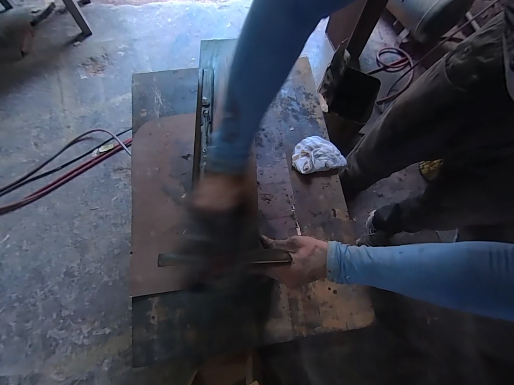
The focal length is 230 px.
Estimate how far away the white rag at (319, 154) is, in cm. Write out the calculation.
Edges: (291, 160), (346, 160)
True span ≈ 17.4 cm
Span in the image = 346 - 291 = 55 px
Distance = focal length × true span / span in the image = 230 × 17.4 / 55 = 72.8 cm
